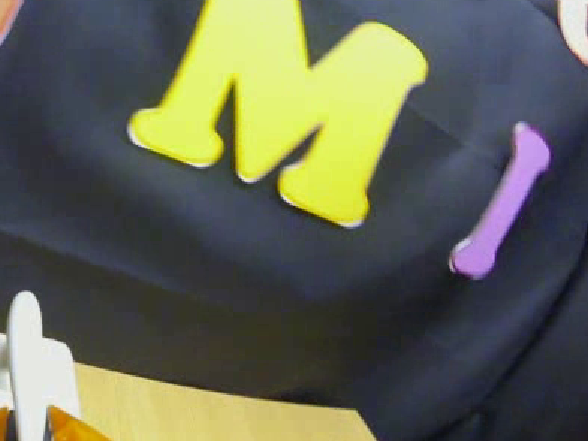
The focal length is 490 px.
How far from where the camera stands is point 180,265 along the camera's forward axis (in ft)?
1.788

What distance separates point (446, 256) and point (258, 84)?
0.449 metres

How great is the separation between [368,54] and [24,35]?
410mm

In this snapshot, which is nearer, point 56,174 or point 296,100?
point 56,174

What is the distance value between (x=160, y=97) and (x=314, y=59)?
0.642 ft

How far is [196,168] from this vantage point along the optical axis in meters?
0.514

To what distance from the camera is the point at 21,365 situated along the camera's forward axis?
0.111 meters

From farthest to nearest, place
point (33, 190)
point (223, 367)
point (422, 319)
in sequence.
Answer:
1. point (422, 319)
2. point (223, 367)
3. point (33, 190)

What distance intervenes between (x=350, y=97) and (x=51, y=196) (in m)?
0.382

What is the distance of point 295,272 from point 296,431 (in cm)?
28.4

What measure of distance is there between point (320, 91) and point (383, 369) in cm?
54.9

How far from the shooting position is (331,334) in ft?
2.329

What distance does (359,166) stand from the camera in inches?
24.27

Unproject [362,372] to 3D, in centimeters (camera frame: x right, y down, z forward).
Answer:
(14.5, 28.6, 79.9)

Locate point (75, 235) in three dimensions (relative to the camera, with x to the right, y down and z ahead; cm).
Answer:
(-23.5, 1.9, 47.4)

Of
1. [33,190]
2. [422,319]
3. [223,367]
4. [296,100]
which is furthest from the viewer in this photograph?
[422,319]

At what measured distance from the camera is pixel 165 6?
1.454 ft

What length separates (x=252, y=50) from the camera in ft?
1.636

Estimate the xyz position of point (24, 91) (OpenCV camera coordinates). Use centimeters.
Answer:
(-25.6, -15.0, 39.8)

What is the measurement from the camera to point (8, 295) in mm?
463

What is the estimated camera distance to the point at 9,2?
362 mm

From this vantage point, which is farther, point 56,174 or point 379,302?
point 379,302

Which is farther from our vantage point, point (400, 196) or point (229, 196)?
point (400, 196)
